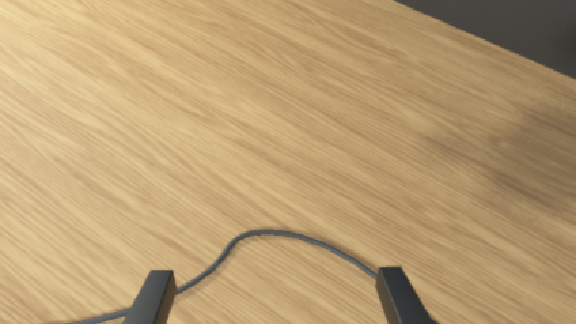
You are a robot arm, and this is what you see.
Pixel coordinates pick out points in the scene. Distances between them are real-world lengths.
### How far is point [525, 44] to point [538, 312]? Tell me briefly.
Looks like 392 mm.

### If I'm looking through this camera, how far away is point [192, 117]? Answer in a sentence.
That's 405 mm.

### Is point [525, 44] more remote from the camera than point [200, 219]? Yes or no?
yes

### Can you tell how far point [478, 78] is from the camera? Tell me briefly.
Depth: 509 mm.

